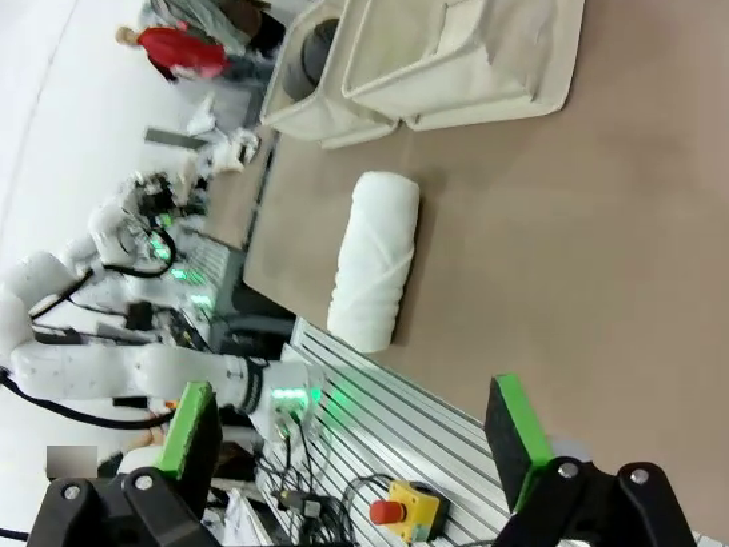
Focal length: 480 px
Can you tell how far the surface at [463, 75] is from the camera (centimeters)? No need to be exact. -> That's 43 cm.
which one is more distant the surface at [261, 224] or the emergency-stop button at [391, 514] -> The surface at [261, 224] lies farther out.
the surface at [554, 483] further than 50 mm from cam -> yes
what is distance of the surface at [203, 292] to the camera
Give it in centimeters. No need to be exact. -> The surface at [203, 292] sits about 215 cm away.
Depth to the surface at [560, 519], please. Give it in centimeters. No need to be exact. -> Somewhere near 8 cm.
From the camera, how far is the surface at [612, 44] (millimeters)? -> Around 388 mm.
